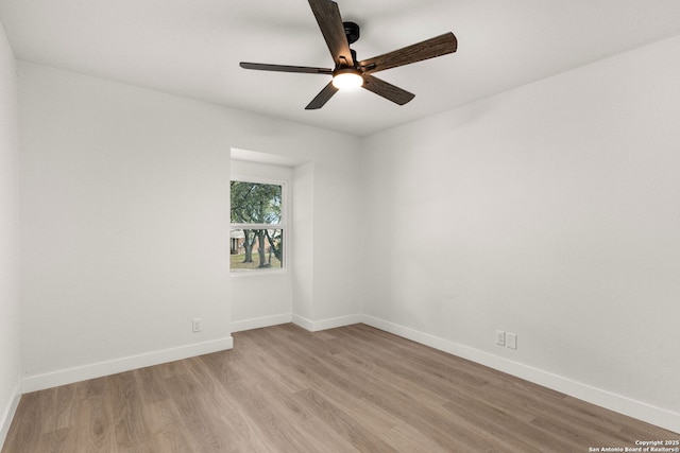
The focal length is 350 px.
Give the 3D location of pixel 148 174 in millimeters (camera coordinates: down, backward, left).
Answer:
(-477, -3174, 1758)

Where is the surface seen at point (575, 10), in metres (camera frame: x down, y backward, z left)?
(-1.26, -2.01, -1.37)

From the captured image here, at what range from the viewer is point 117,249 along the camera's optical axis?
3.02 metres

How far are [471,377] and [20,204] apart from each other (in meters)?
3.85

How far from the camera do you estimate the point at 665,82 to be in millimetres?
2275

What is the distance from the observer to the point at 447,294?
11.8 feet

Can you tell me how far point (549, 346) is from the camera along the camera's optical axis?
279 centimetres

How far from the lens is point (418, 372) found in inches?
120

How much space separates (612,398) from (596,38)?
8.12 feet

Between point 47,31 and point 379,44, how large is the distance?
2185 millimetres

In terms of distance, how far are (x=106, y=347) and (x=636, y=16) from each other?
4492mm

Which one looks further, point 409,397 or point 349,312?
point 349,312

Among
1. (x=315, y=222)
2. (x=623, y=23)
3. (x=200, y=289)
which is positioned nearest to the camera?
(x=623, y=23)

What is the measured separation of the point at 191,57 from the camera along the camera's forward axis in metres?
2.59

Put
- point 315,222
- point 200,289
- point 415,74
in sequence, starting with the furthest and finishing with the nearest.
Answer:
point 315,222
point 200,289
point 415,74

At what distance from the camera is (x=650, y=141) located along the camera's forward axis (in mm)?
2334

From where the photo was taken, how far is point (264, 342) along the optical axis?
3850 mm

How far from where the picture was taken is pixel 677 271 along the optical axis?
222 centimetres

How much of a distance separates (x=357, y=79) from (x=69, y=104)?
240 centimetres

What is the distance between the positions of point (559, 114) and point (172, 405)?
3.67 meters

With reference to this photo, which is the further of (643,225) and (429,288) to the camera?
(429,288)

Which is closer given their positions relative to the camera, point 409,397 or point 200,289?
point 409,397

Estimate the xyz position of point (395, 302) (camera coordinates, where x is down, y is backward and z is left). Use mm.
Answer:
(926, -4191, -675)
